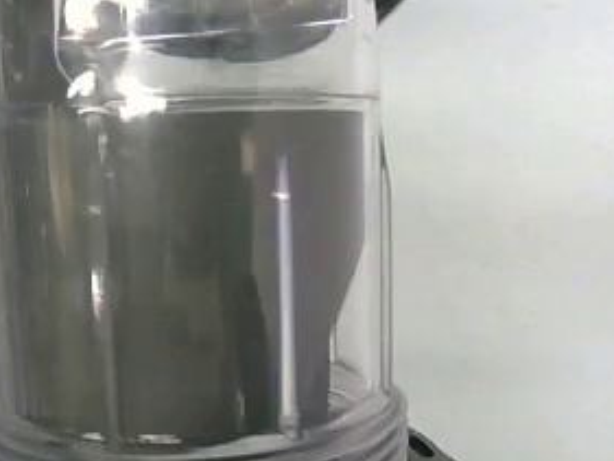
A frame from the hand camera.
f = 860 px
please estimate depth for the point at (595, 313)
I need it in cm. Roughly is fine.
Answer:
34 cm
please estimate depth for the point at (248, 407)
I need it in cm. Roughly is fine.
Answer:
10 cm
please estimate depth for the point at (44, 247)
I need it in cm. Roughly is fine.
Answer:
10 cm
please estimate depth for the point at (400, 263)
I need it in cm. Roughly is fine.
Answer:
34 cm
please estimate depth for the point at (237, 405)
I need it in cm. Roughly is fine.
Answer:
10 cm
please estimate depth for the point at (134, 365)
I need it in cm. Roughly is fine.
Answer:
9 cm
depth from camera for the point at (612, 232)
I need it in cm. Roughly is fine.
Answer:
35 cm
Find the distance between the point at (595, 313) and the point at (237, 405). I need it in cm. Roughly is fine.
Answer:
27 cm
